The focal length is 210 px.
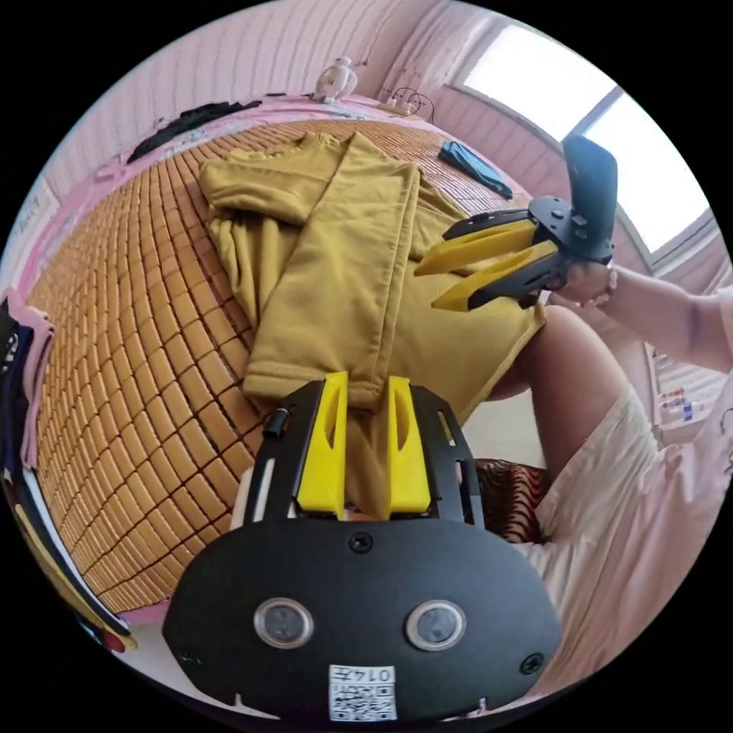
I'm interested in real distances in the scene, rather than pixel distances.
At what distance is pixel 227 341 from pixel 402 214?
0.326 meters

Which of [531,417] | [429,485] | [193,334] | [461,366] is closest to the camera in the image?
[429,485]

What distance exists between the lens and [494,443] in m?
1.012

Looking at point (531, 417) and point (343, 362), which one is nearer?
point (343, 362)

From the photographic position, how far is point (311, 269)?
0.229 m

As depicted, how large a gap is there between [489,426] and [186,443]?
1.224 meters

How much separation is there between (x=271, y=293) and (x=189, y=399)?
5.67 inches

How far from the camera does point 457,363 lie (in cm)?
26.4

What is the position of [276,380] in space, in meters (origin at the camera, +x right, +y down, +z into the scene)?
(-0.086, 0.006, 0.190)

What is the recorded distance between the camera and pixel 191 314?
0.641ft

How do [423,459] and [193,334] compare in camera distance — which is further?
[193,334]

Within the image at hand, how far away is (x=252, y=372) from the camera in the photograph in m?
0.186

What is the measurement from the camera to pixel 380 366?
8.88 inches

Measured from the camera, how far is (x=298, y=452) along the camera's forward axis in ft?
0.245

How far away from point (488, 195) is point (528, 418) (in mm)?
1223

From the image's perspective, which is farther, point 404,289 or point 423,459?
point 404,289

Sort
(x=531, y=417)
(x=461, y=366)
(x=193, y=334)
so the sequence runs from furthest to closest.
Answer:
(x=531, y=417) → (x=461, y=366) → (x=193, y=334)

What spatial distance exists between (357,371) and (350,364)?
11mm

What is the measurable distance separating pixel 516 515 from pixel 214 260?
56.8 cm

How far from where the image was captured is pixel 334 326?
0.739ft

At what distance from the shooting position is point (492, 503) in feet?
0.920

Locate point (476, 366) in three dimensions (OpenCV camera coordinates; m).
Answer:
(0.146, -0.010, 0.273)

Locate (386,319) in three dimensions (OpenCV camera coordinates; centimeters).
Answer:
(2.0, -6.3, 24.1)
